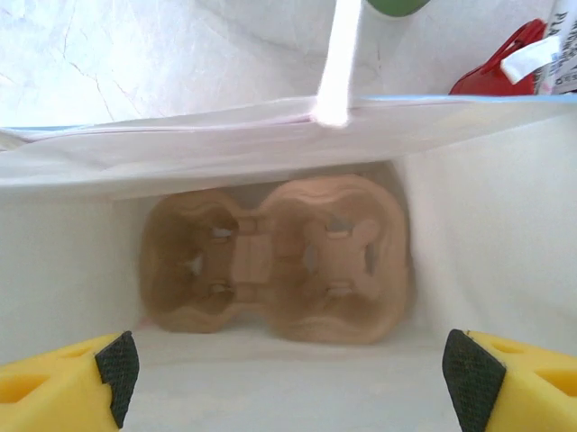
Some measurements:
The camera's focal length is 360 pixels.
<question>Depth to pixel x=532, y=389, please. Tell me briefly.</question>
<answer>61 mm, roughly.</answer>
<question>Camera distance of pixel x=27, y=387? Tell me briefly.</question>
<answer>71 mm from the camera.</answer>
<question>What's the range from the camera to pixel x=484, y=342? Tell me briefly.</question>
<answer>About 80 mm from the camera.</answer>
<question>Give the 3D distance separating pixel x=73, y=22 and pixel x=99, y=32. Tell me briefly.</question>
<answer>Somewhere around 24 mm.</answer>
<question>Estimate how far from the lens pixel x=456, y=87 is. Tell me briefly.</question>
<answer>Roughly 319 mm.</answer>
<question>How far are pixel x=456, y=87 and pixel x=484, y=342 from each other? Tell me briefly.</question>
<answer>approx 302 mm</answer>
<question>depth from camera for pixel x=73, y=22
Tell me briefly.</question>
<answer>314 mm or so.</answer>
